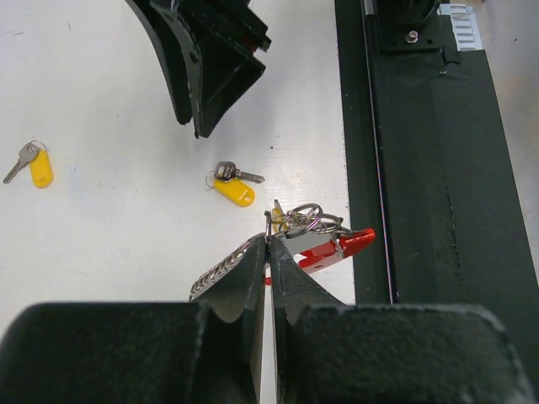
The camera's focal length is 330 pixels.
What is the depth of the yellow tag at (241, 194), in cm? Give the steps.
True span: about 3.7 cm
Opposite edges: (224, 182), (252, 202)
Span in the image = sqrt((252 - 224)^2 + (202 - 182)^2) = 34 px
Distance = focal length * true span / span in the image = 330 * 3.7 / 34 = 35.9 cm
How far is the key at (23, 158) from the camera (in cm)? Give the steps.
True span: about 4.5 cm
Opposite edges: (6, 176), (35, 147)
Span in the image = sqrt((35 - 6)^2 + (176 - 147)^2) = 41 px
Distance = focal length * true span / span in the image = 330 * 4.5 / 41 = 36.2 cm
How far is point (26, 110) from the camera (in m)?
0.39
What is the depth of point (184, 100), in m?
0.29
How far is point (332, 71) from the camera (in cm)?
38.2
